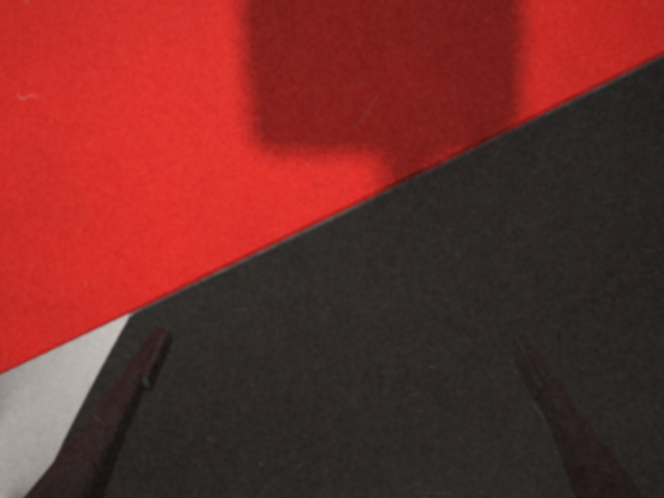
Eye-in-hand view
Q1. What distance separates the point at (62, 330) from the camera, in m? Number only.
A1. 0.137

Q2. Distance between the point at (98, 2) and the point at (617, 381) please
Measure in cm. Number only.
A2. 48.4

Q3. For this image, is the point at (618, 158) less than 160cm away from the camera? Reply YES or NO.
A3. YES.

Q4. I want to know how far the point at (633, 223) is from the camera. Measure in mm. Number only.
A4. 513

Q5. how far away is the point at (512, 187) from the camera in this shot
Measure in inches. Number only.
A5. 29.5

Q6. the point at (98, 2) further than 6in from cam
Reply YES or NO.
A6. NO.

